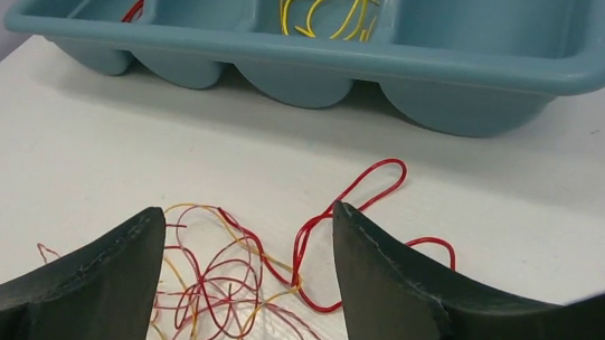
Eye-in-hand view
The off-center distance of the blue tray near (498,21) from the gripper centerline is 19.6 centimeters to the right.
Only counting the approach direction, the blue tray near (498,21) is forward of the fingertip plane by 22.9 centimeters.
